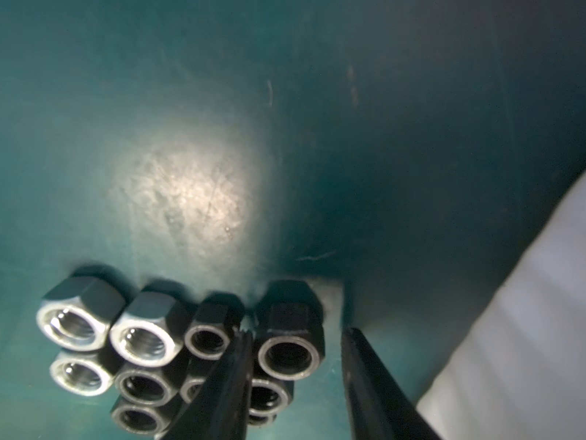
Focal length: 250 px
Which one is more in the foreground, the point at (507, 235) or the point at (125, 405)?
The point at (507, 235) is in front.
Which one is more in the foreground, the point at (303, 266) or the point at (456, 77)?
The point at (456, 77) is in front.
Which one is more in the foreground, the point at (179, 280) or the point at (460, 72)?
The point at (460, 72) is in front.
